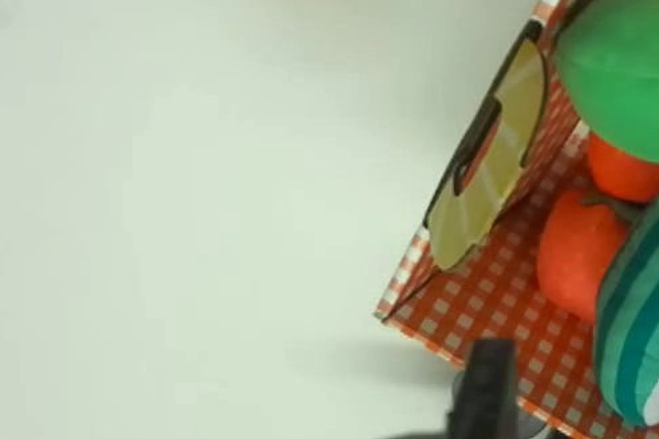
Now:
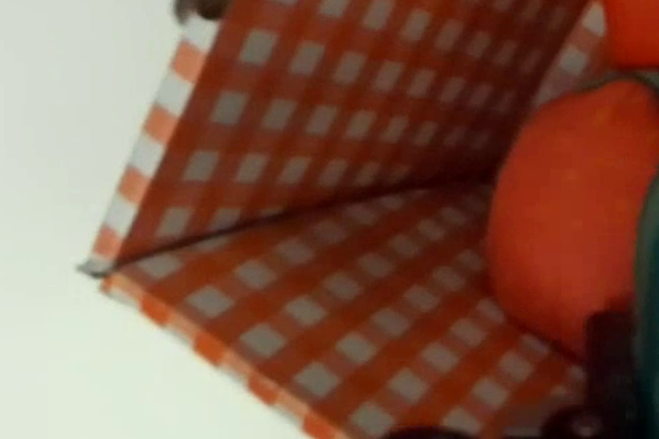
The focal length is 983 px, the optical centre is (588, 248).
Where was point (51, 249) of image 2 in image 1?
[268, 224]
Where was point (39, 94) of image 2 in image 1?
[255, 143]
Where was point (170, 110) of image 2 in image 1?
[414, 262]
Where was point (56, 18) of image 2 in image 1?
[263, 103]
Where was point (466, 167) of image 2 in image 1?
[516, 205]
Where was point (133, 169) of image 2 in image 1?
[397, 281]
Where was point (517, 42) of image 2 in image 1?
[543, 158]
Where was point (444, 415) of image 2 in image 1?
[528, 361]
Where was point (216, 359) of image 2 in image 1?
[436, 350]
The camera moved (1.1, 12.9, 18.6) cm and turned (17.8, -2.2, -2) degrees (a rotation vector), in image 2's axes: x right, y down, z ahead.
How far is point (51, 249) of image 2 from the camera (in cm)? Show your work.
In image 1: (268, 224)
Lens distortion: small
Corrected for the turn = (268, 224) rotated by (-17.8, 2.2, 2) degrees = (293, 525)
Parallax in y = 525 - 249 = 276 px
Pixels from centre = 525 - 248 = 277 px
Depth = (focal length * move down - pixels from centre * move ahead) / parallax = (983 * 12.9 - 277 * 18.6) / 276 = (12680.7 - 5152.2) / 276 = 7528.5 / 276 = 27.3 cm
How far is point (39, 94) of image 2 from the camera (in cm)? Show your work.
In image 1: (255, 143)
Lens distortion: small
Corrected for the turn = (255, 143) rotated by (-17.8, 2.2, 2) degrees = (291, 440)
Parallax in y = 440 - 94 = 346 px
Pixels from centre = 440 - 248 = 192 px
Depth = (focal length * move down - pixels from centre * move ahead) / parallax = (983 * 12.9 - 192 * 18.6) / 346 = (12680.7 - 3571.2) / 346 = 9109.5 / 346 = 26.3 cm
